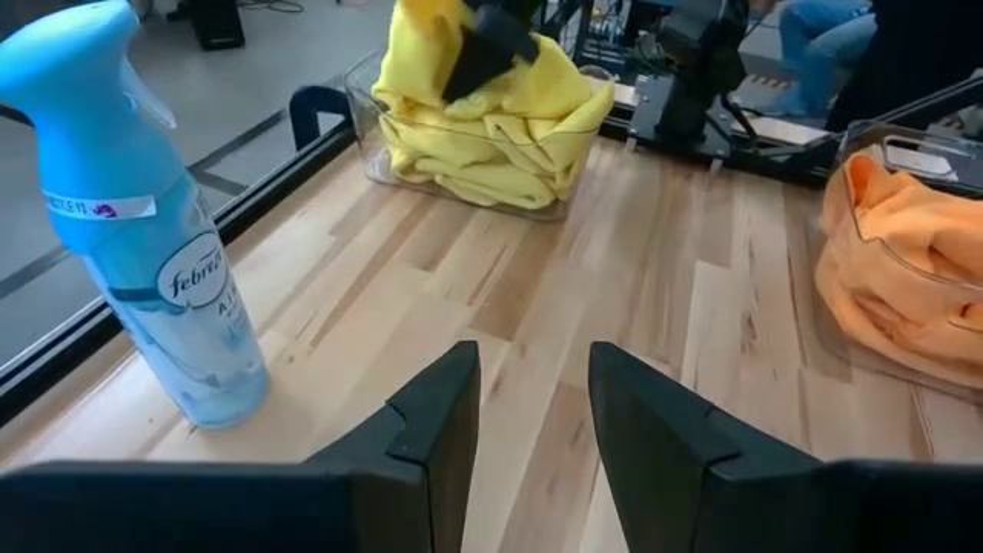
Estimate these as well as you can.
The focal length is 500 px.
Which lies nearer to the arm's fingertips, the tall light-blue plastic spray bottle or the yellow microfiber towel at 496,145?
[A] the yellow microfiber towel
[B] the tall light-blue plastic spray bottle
B

